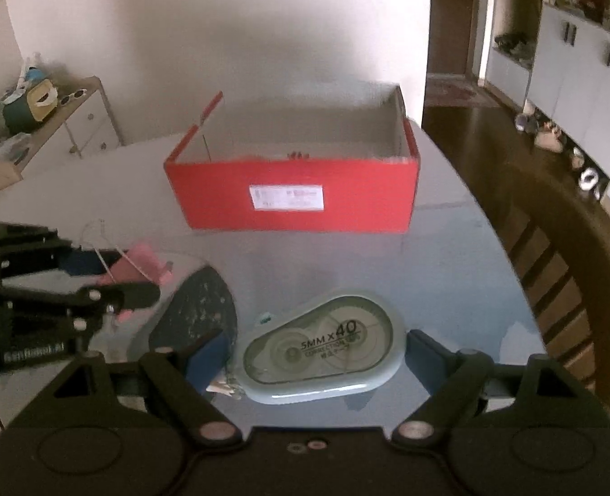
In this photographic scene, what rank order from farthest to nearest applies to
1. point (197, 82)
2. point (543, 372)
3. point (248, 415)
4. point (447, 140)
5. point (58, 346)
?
1. point (447, 140)
2. point (197, 82)
3. point (248, 415)
4. point (58, 346)
5. point (543, 372)

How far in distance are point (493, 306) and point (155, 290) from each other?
31.7 centimetres

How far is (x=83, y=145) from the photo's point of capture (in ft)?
3.12

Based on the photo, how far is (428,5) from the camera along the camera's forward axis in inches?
36.75

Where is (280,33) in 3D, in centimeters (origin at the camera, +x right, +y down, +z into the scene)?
(-9.4, -76.1, 101.7)

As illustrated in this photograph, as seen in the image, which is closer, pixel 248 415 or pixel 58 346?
pixel 58 346

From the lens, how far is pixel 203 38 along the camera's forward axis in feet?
3.27

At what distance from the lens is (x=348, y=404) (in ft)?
0.88

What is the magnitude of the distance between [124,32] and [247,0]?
1.543ft

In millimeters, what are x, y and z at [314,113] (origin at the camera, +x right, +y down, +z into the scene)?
(14, -211, 498)

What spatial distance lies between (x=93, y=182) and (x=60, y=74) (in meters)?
0.93

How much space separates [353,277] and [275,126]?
0.30 m

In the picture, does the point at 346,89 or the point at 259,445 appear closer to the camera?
the point at 259,445

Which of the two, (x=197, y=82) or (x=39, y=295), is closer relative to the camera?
(x=39, y=295)

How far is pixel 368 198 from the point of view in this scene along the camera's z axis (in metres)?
0.35

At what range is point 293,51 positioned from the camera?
1.07m

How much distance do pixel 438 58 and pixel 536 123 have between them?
3.541ft

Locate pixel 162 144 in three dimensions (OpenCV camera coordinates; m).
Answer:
(-0.287, -0.208, 0.611)

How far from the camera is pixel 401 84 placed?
3.907ft

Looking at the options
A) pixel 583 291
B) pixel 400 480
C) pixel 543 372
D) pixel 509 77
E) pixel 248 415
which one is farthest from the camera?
pixel 509 77

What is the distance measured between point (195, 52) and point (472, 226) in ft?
3.69

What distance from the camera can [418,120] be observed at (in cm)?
131.4

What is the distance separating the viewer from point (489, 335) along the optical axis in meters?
0.29
